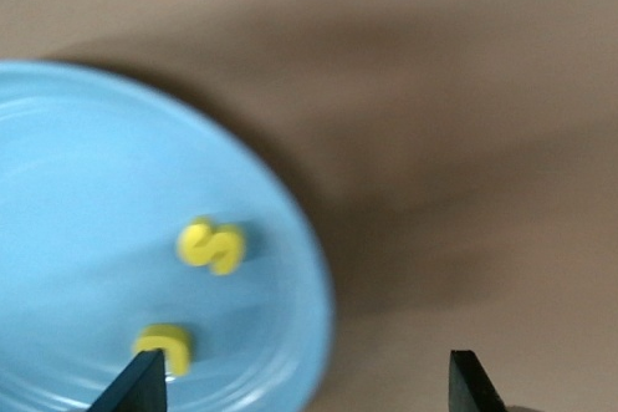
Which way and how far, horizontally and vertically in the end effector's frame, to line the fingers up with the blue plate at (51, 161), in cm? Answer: 10.1 centimetres left / 6.7 centimetres up.
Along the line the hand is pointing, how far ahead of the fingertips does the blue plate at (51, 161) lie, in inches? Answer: 1.0 inches.
